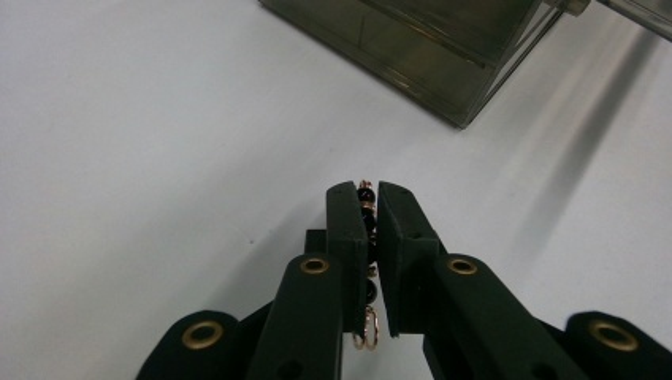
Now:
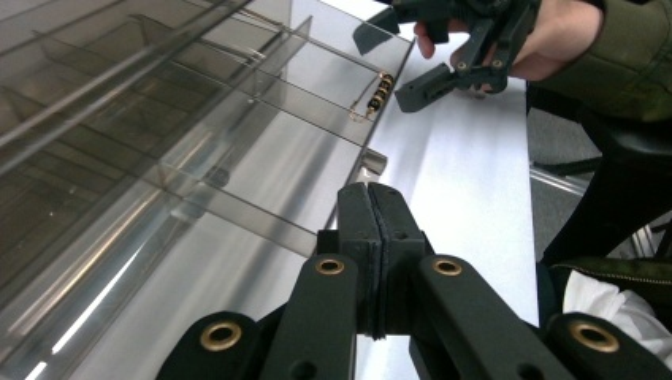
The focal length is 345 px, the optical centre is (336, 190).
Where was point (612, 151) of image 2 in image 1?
out of view
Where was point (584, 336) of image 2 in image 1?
on the gripper
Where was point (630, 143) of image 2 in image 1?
out of view
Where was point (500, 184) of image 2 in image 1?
out of view
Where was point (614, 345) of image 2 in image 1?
on the gripper
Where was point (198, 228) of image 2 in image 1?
[555, 36]
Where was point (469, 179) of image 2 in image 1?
out of view
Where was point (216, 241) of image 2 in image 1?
[575, 50]
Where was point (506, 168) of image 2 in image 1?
out of view
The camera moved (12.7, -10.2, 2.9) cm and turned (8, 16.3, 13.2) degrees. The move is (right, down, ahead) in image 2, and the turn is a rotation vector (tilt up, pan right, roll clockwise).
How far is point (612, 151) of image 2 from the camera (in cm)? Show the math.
Same point in image 1: out of view, so can't triangulate
Estimated depth ≈ 31.3 cm
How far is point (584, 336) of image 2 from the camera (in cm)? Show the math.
Same point in image 1: it moves with the camera, so can't triangulate
Estimated depth ≈ 5.5 cm
